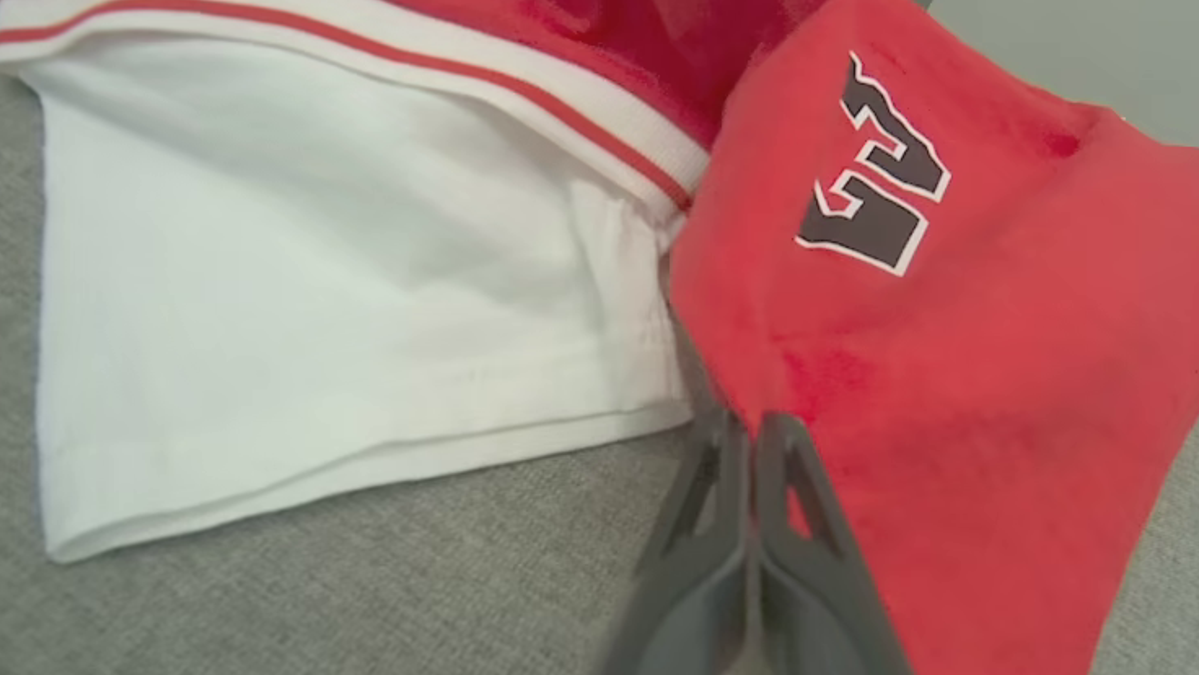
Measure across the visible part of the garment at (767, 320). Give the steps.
True span ~ 28.5 cm
Opposite edges: (22, 77), (1173, 453)
Apparent span = sqrt((1173 - 22)**2 + (453 - 77)**2) = 1211 px
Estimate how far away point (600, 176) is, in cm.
17.2
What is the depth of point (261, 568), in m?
0.138
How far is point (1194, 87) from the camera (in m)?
0.555
